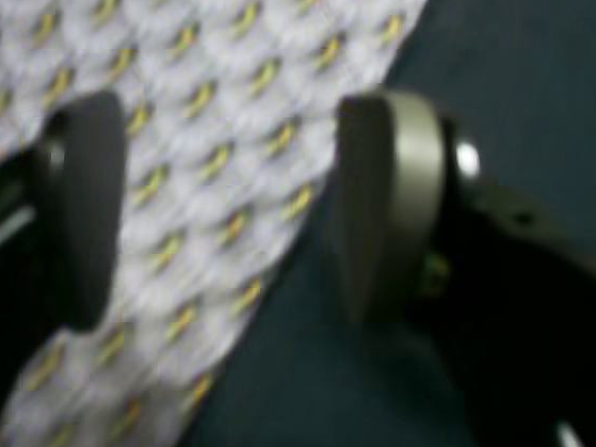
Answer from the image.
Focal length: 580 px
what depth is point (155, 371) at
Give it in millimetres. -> 227 millimetres.
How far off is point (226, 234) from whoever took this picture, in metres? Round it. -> 0.23 metres.
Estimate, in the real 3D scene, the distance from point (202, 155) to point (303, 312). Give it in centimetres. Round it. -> 7 centimetres.
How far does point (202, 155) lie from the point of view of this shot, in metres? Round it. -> 0.23 metres.
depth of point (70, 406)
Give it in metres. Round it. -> 0.22 metres.
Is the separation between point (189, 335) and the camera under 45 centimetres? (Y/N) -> Y.
